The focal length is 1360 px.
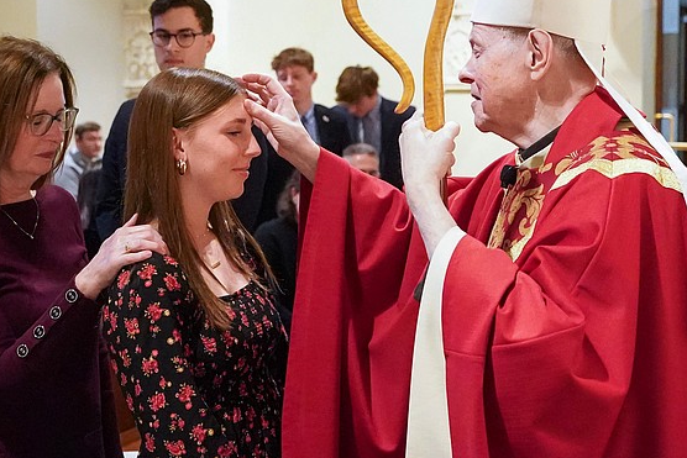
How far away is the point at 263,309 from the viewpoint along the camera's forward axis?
6.88 feet

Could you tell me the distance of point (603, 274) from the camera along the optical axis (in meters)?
1.83

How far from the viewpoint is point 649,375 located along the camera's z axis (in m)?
1.88

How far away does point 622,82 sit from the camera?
10.1m

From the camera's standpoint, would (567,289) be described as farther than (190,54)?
No

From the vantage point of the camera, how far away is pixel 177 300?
1.95 meters

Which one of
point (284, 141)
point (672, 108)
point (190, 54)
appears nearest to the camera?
point (284, 141)

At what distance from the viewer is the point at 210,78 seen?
208 centimetres

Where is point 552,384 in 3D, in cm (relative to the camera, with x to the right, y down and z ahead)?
(27, 20, 178)

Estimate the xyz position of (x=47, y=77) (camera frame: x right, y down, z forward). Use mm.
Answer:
(-477, -245, 2179)

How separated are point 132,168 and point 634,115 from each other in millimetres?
748

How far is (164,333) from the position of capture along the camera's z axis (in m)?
1.93

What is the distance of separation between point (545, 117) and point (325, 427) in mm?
565

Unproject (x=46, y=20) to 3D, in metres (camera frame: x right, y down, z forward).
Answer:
(-2.14, -1.51, 9.76)

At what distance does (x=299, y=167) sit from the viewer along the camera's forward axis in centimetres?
213

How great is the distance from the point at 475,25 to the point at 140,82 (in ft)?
24.8

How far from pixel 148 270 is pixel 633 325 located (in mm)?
679

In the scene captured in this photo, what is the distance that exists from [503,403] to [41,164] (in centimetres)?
87

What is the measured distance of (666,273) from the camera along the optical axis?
1880mm

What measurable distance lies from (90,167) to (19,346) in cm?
571

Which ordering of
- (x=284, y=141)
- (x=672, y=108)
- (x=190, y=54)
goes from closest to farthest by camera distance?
1. (x=284, y=141)
2. (x=190, y=54)
3. (x=672, y=108)

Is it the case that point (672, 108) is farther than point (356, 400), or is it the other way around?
point (672, 108)
